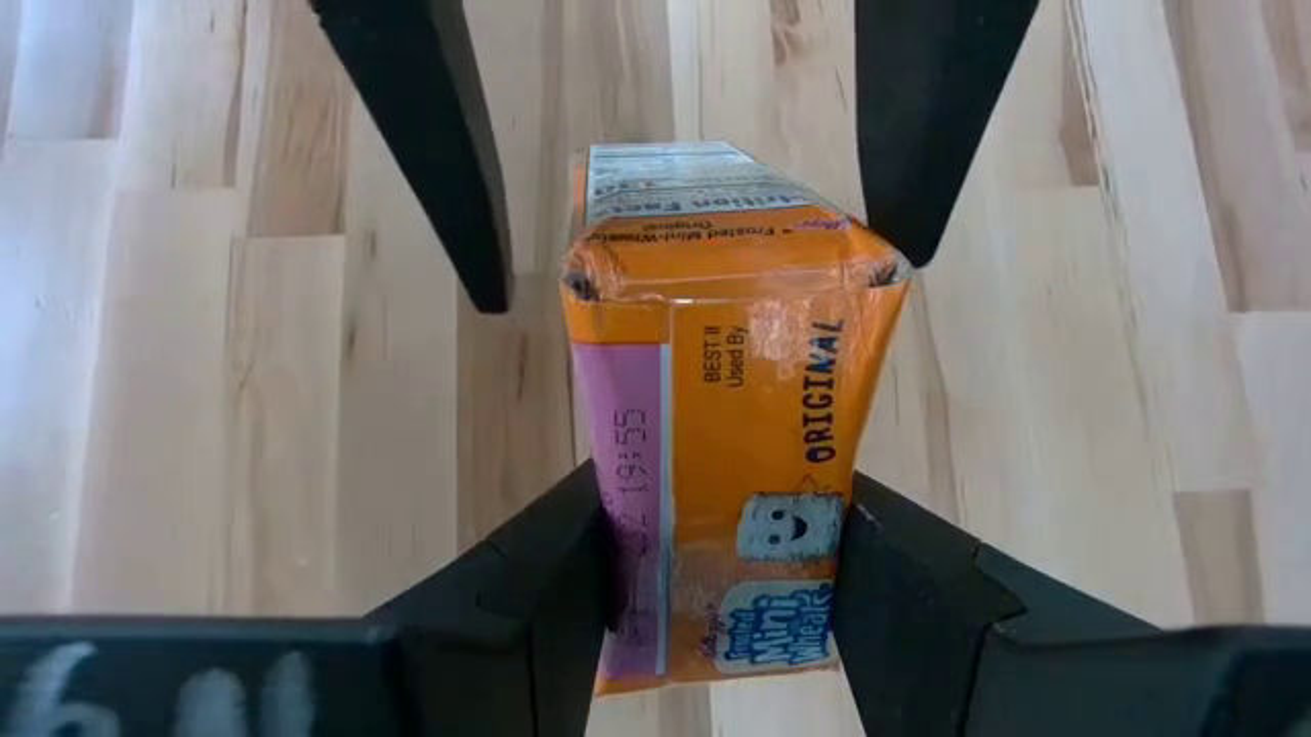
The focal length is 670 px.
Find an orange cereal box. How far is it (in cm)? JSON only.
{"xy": [734, 287], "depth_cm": 7.7}
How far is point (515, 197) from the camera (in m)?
0.27
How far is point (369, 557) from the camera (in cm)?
23.8
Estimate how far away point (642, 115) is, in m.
0.27
